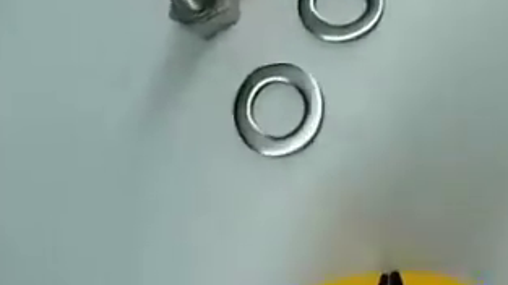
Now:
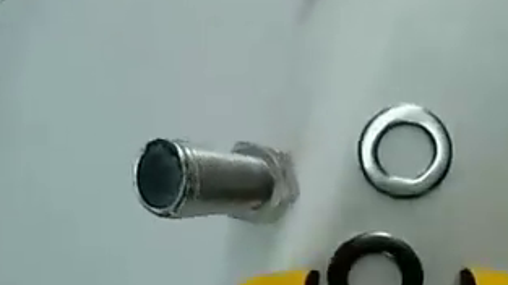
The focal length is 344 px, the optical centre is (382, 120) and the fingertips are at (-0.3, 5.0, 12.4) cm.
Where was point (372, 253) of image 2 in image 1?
[282, 81]
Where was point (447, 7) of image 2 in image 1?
out of view
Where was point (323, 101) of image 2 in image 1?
out of view
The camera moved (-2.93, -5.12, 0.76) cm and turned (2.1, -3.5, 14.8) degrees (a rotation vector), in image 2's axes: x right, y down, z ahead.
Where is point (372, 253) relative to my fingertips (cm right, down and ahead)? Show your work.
Same point in image 1: (282, 81)
Lens distortion: small
Without the rotation = (282, 81) rotated by (-2.1, 3.5, -14.8) degrees = (300, 118)
Disparity in y = 118 − 253 = -135 px
Pixels from centre = 118 − 120 = -2 px
Depth = (focal length × move down − pixels from centre × move ahead) / disparity = (344 × (-5.12) − (-2) × 0.76) / (-135) = (-1761.28 − (-1.52)) / (-135) = -1759.76 / (-135) = 13.0 cm
Right of the camera ≈ -0.4 cm
Down from the camera ≈ 5.3 cm
From the fingertips = (right, down, depth) − fingertips = (-0.4, 5.3, 13.0) − (-0.3, 5.0, 12.4) = (-0.1, 0.3, 0.6) cm
If I closed now, would that point be between the fingertips? maybe
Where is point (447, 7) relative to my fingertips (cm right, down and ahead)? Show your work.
Same point in image 1: out of view, so can't triangulate
Estimated depth ≈ 14.5 cm
Right of the camera ≈ 2.9 cm
Down from the camera ≈ -5.1 cm
From the fingertips = (right, down, depth) − fingertips = (2.9, -5.1, 14.5) − (-0.3, 5.0, 12.4) = (3.2, -10.1, 2.1) cm
If I closed now, would that point be between the fingertips? no
